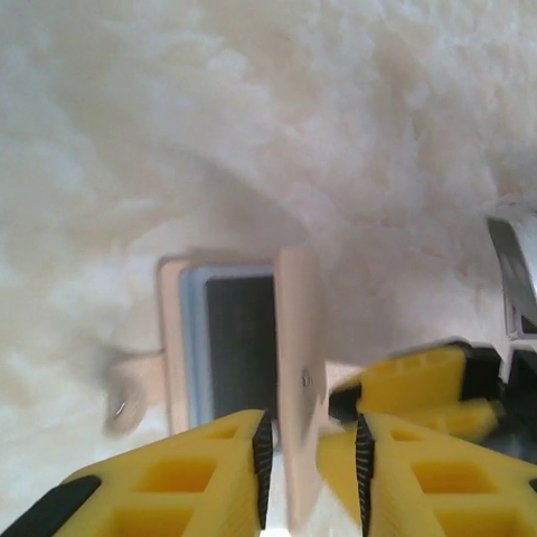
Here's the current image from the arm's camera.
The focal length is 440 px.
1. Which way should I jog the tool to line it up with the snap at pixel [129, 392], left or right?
Left
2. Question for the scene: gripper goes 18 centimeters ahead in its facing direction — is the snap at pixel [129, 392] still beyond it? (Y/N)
N
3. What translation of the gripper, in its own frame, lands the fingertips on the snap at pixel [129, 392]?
Left by 7.9 centimeters, down by 5.6 centimeters, forward by 7.6 centimeters
